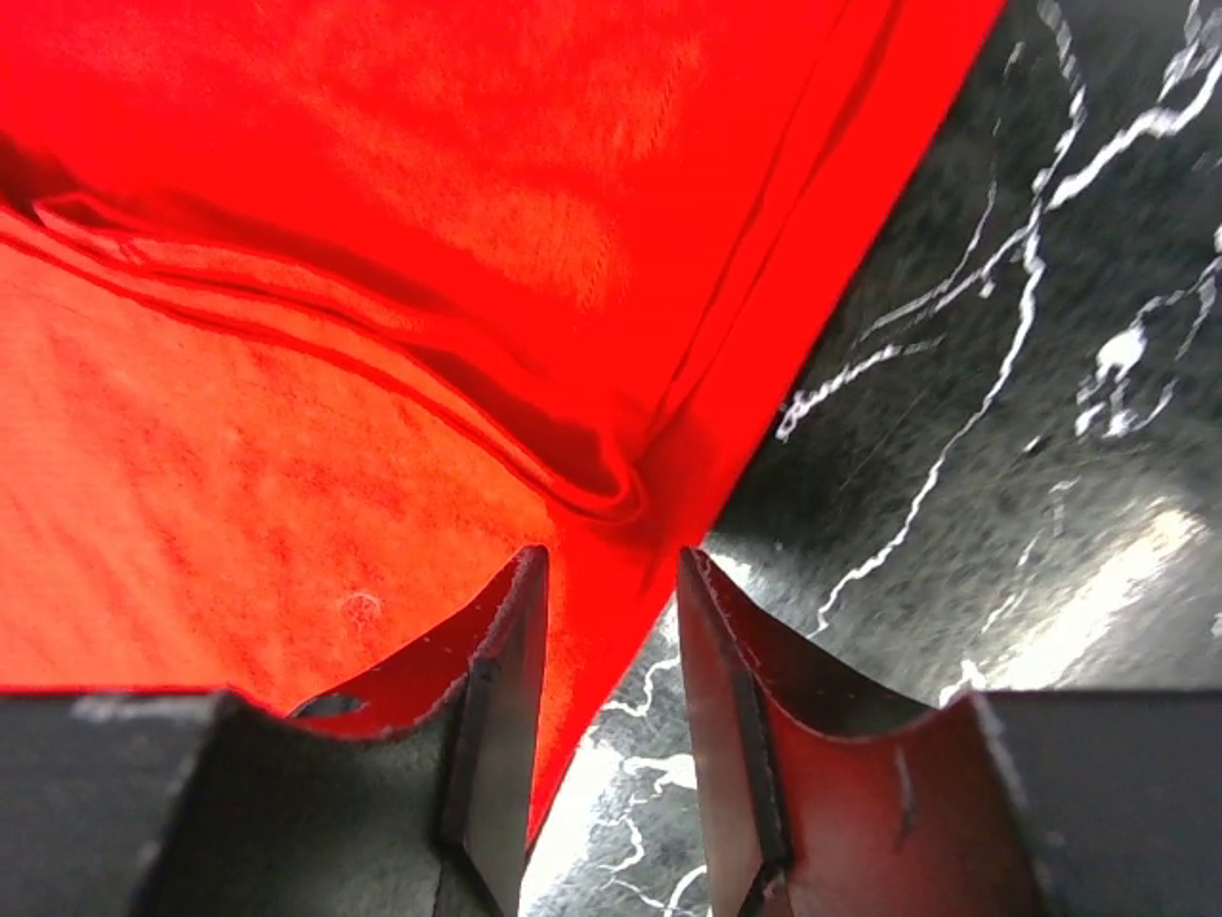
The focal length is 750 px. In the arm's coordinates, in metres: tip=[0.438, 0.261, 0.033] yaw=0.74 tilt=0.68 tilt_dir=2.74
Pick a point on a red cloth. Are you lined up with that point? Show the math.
Red cloth: pixel (392, 291)
Where the gripper would land if it went straight down: (628, 542)
Gap right in the picture ≈ -0.050 m
Gap up in the picture ≈ 0.052 m
Picture right, in the arm's axes = (cos(yaw), sin(yaw)) = (cos(0.74), sin(0.74)) = (0.738, 0.674)
Picture up, in the arm's axes = (-sin(yaw), cos(yaw)) = (-0.674, 0.738)
Move = gap right * picture right + gap up * picture up = -0.050 * (0.738, 0.674) + 0.052 * (-0.674, 0.738) = (-0.072, 0.005) m
Goal = tip + move = (0.438, 0.261) + (-0.072, 0.005) = (0.366, 0.266) m
Length of the move = sqrt((-0.072)^2 + 0.005^2) = 0.072 m
Lined up (within 0.02 m)? 0.072 >= 0.02, so no
